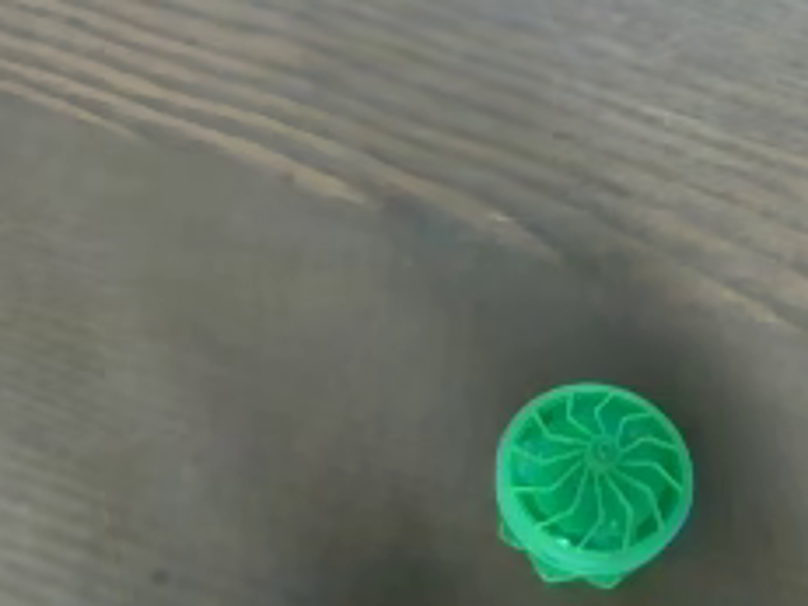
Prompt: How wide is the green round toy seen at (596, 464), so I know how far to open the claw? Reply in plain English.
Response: The width of the green round toy seen at (596, 464) is 5.0 cm.

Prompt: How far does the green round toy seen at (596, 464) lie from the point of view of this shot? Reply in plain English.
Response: The depth at the green round toy seen at (596, 464) is 29.5 cm.

